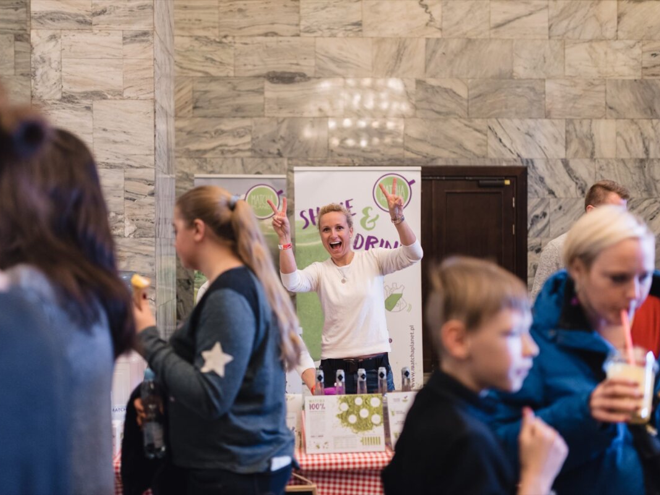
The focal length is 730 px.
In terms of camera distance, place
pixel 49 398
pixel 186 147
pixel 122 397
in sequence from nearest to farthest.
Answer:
pixel 49 398 < pixel 122 397 < pixel 186 147

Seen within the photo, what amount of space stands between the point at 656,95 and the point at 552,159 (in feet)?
4.09

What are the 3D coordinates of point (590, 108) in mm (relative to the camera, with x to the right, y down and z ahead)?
(2586, -1381, 7232)

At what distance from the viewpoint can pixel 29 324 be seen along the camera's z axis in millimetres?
847

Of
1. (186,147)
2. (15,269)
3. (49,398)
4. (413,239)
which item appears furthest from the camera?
(186,147)

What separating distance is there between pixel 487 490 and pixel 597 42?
272 inches

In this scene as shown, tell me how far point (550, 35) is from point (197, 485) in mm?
6529

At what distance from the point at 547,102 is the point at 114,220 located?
14.6 feet

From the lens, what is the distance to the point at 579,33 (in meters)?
7.25

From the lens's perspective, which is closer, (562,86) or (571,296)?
(571,296)

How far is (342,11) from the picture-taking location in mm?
7092

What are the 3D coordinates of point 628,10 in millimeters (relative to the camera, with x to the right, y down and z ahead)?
(2986, -2365, 7284)

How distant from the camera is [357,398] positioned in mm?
3046

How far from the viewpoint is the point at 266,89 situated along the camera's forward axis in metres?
7.03

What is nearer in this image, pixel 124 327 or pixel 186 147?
pixel 124 327

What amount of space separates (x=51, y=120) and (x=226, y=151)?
2253mm

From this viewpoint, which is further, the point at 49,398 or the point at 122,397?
the point at 122,397

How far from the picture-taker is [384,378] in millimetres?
3374

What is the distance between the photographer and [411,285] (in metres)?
6.50

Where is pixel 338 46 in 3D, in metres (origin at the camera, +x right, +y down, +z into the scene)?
(0.08, -1.97, 7.08)

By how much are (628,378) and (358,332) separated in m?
2.36

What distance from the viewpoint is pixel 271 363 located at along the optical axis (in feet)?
6.30

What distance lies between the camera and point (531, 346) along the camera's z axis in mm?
1401
